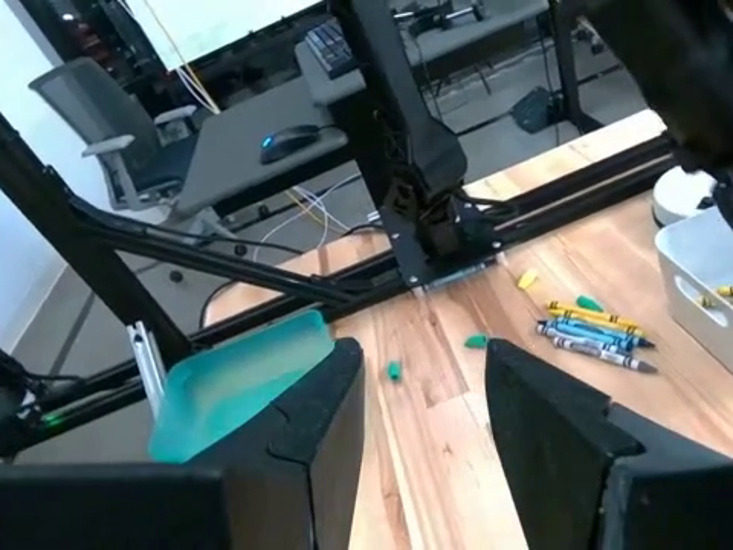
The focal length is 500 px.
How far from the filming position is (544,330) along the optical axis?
479 millimetres

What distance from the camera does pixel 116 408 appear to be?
2.129ft

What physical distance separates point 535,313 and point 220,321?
0.41 meters

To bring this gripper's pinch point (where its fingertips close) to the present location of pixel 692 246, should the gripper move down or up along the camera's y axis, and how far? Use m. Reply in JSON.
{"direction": "up", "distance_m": 0.043}

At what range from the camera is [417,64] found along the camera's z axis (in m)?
0.88

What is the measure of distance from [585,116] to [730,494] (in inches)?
109.53

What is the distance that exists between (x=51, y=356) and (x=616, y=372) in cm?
295.4

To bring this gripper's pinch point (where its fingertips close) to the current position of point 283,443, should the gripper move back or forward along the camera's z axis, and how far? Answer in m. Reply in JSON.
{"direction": "back", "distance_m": 0.047}

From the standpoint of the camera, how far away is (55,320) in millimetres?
2995

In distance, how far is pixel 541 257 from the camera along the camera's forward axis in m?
0.57

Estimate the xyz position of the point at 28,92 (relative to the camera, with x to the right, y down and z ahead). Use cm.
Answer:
(-192.9, -104.2, 286.9)

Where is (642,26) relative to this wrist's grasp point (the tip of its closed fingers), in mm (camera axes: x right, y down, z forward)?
(137, -155, 155)

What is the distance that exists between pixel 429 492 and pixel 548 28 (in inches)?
33.16

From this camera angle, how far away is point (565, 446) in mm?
68

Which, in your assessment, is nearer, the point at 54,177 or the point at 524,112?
the point at 54,177

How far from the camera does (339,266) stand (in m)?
0.71

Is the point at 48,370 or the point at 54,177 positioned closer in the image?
the point at 54,177

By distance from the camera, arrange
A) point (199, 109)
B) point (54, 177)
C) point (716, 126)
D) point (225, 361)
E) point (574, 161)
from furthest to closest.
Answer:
1. point (199, 109)
2. point (574, 161)
3. point (225, 361)
4. point (54, 177)
5. point (716, 126)

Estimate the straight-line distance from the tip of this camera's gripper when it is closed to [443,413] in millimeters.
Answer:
370

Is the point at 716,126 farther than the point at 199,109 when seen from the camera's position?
No

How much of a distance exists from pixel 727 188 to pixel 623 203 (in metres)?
0.35

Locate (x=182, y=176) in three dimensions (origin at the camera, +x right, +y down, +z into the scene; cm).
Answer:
(-92.3, -49.6, 251.7)

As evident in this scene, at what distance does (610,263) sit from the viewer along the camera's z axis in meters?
0.52

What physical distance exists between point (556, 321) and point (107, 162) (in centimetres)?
254.6

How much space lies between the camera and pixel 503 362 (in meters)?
0.09

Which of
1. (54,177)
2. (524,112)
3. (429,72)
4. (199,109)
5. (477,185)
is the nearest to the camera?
(54,177)

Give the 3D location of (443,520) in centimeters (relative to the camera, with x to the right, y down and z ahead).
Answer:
(6.0, 19.1, 38.2)
